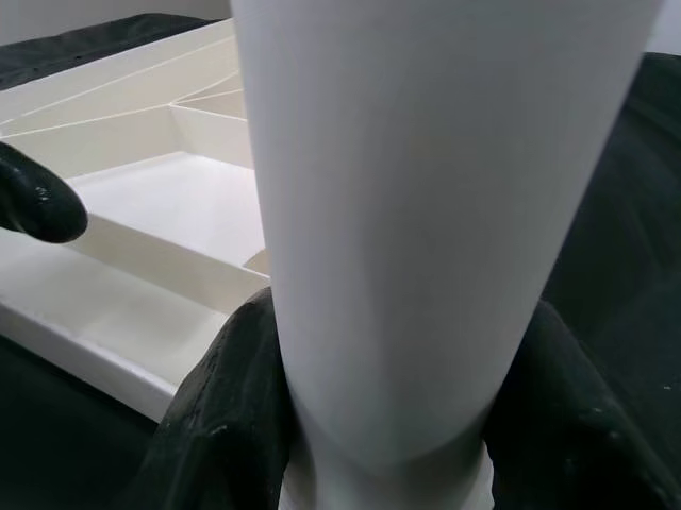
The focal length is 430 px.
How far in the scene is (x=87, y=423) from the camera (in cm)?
16.6

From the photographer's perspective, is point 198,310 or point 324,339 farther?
point 198,310

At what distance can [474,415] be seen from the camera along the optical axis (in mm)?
62

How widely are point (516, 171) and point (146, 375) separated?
13.3cm

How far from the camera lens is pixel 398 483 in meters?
0.064

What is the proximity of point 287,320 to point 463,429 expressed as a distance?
30 millimetres

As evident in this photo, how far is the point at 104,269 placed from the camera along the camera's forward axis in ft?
0.776

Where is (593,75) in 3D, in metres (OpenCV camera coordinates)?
(0.027, -0.019, 0.046)

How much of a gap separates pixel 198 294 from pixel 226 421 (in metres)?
0.169

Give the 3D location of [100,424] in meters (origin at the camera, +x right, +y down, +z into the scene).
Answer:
(-0.093, 0.068, 0.165)

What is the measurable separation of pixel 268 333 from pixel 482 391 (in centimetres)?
3.2

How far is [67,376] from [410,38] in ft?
0.652

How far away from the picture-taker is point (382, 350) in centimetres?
5.2

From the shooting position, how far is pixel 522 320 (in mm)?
56

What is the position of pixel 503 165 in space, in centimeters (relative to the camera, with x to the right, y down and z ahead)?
(1.9, -1.0, 5.0)

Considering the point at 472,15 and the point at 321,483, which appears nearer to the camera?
the point at 472,15

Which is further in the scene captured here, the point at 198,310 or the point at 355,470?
the point at 198,310

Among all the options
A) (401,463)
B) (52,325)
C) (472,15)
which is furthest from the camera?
(52,325)

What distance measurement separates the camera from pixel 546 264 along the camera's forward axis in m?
0.054

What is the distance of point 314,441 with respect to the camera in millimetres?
65

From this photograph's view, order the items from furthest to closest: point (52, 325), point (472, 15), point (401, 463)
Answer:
point (52, 325)
point (401, 463)
point (472, 15)

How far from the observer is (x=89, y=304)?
0.707 feet
